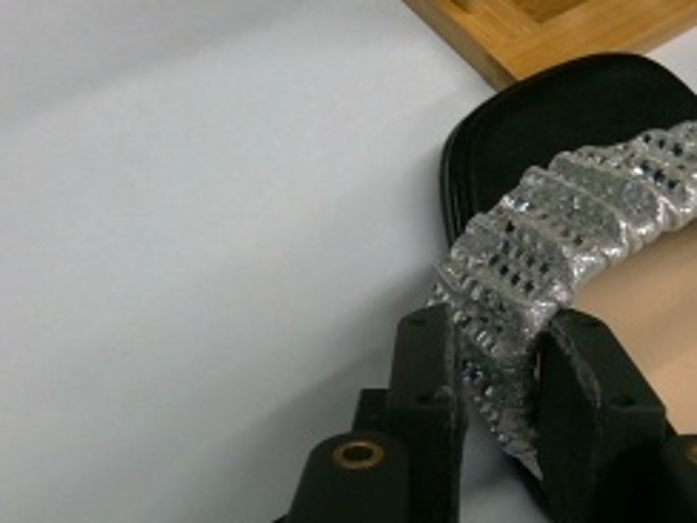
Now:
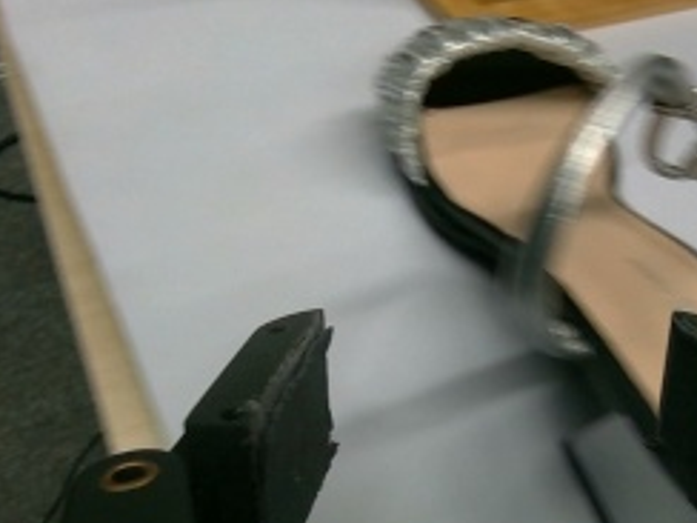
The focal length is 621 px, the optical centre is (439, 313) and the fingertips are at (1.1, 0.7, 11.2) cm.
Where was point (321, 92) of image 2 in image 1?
[310, 272]
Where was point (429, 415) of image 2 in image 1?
out of view
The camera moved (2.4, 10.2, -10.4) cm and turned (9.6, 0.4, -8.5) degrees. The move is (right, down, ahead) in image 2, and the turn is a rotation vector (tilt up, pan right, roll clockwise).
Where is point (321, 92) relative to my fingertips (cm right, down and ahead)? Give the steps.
Match in image 1: (310, 272)
Lens distortion: small
With the camera's turn undone = (310, 272) rotated by (-9.6, -0.4, 8.5) degrees = (305, 357)
Parallax in y = 357 - 92 = 265 px
Pixels from centre = 357 - 313 = 44 px
Depth = (focal length · move down - pixels from centre · move ahead) / parallax = (621 · 10.2 - 44 · (-10.4)) / 265 = (6334.2 - (-457.6)) / 265 = 6791.8 / 265 = 25.6 cm
Right of the camera = (x - centre x) · depth / focal length = (321 - 439) · 25.6 / 621 = -4.9 cm
Down from the camera = (y - centre y) · depth / focal length = (92 - 313) · 25.6 / 621 = -9.1 cm
Offset = (right, down, depth) - fingertips = (-4.9, -9.1, 25.6) - (1.1, 0.7, 11.2) = (-6.0, -9.8, 14.4) cm
Between the fingers? no
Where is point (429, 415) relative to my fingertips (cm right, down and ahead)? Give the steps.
Match in image 1: out of view, so can't triangulate
Estimated depth ≈ 18.3 cm
Right of the camera = (x - centre x) · depth / focal length = (429 - 439) · 18.3 / 621 = -0.3 cm
Down from the camera = (y - centre y) · depth / focal length = (415 - 313) · 18.3 / 621 = 3.0 cm
Offset = (right, down, depth) - fingertips = (-0.3, 3.0, 18.3) - (1.1, 0.7, 11.2) = (-1.4, 2.3, 7.1) cm
Between the fingers? no
